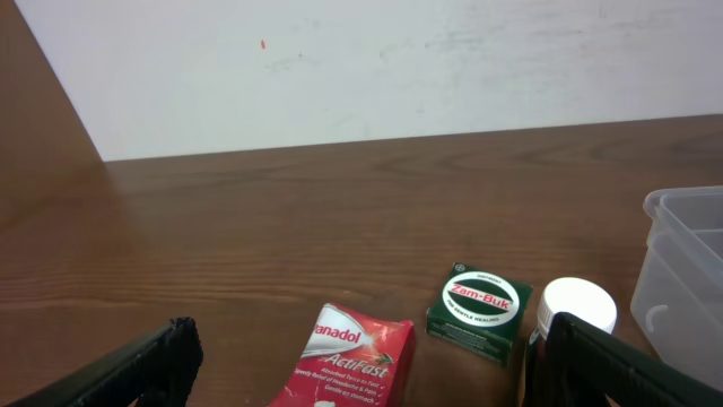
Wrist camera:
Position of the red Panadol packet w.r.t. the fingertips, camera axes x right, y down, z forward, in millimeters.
-5, 68, 134
